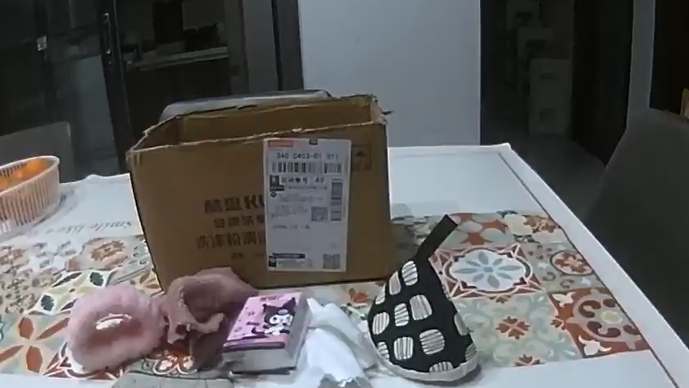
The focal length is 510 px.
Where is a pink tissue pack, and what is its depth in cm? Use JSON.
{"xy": [263, 340], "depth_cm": 35.3}
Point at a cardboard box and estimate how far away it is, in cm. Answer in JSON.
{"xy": [209, 198], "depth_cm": 41.9}
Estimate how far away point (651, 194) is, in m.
0.557
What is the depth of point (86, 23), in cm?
150.9
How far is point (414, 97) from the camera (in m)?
1.626
